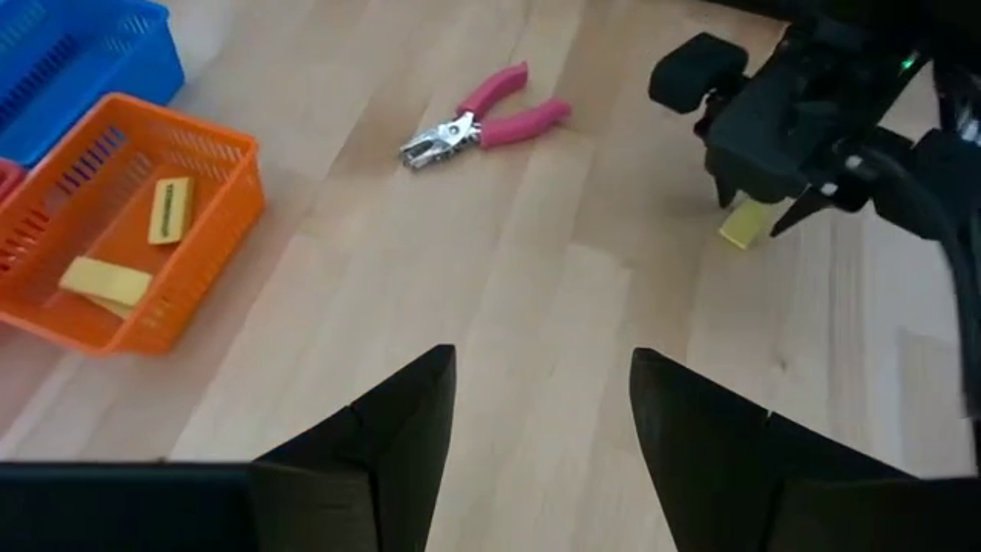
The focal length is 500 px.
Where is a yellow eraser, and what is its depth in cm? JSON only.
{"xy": [175, 190], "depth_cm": 34.7}
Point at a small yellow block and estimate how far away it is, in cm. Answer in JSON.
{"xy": [747, 223], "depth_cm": 37.0}
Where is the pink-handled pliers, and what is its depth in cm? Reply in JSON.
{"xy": [451, 137], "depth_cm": 38.0}
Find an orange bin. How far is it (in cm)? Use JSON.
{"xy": [77, 212], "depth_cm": 32.3}
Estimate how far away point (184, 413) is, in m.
0.297
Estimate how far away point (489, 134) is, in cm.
38.3
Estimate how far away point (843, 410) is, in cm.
31.8
